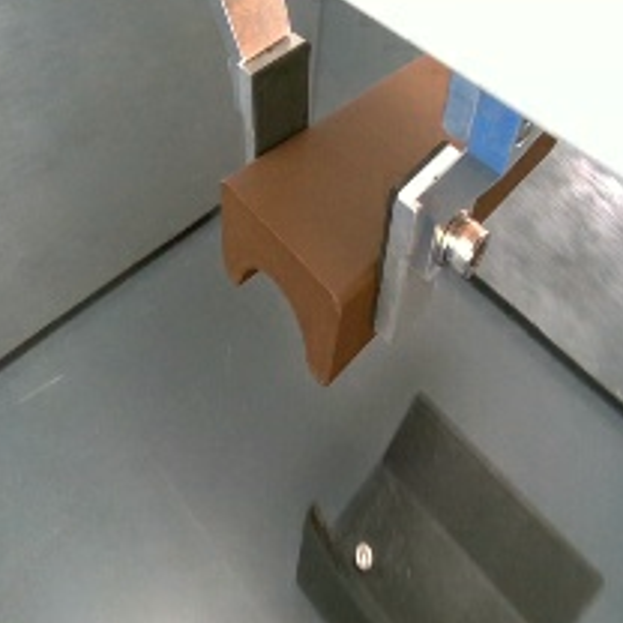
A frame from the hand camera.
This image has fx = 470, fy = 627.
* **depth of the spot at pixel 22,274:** 31 cm
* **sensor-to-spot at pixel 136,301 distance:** 34 cm
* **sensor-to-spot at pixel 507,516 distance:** 26 cm
